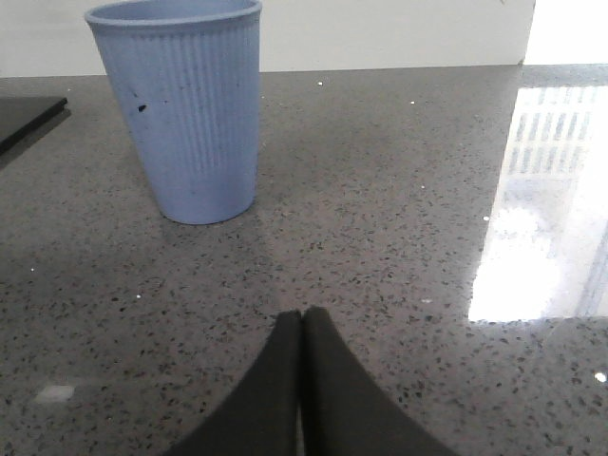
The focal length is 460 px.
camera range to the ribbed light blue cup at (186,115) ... 0.218 m
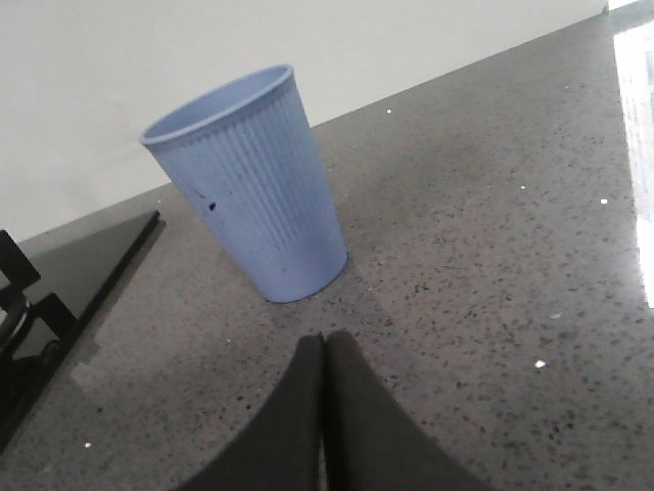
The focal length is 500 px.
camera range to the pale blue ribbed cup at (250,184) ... 0.231 m
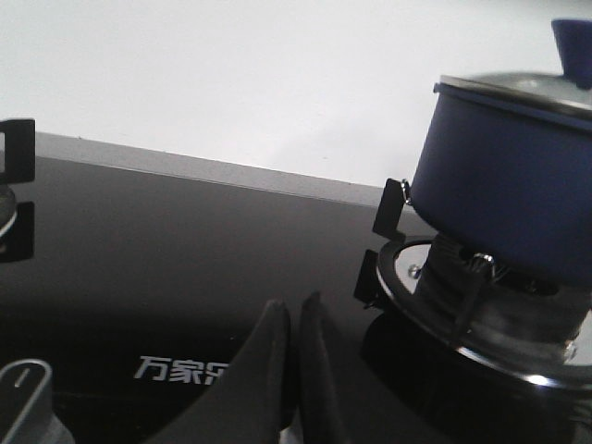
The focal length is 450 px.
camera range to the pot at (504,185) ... 0.245 m
